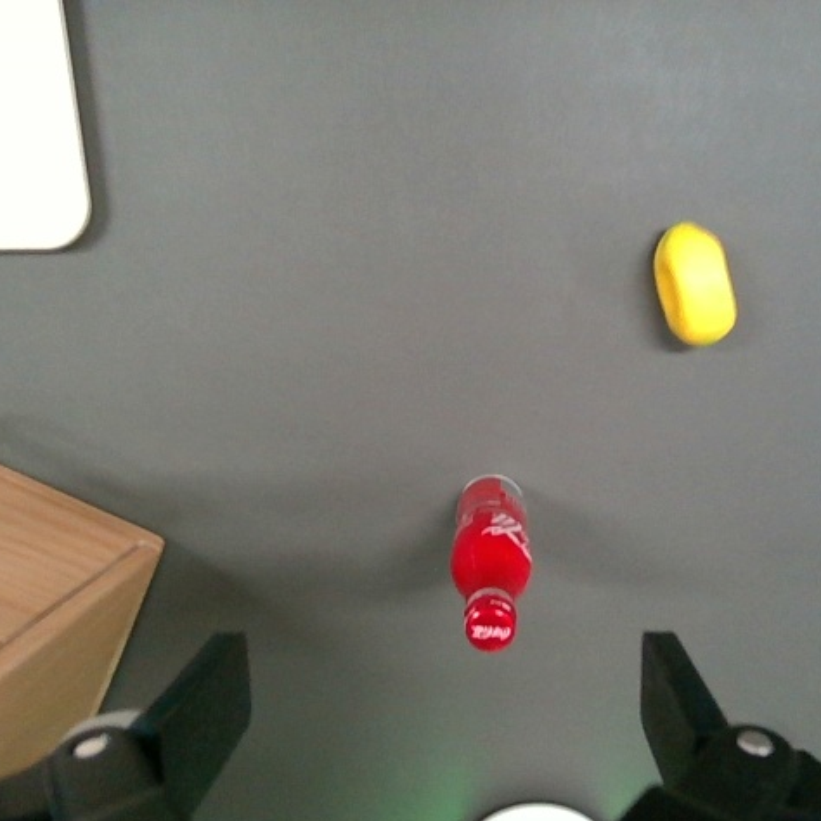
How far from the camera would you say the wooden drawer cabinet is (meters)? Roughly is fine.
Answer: 0.42 m
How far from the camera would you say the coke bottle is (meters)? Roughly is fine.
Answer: 0.40 m
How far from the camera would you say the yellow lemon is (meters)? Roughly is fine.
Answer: 0.45 m
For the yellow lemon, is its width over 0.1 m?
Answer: no
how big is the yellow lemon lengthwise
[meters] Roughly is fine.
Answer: 0.09 m
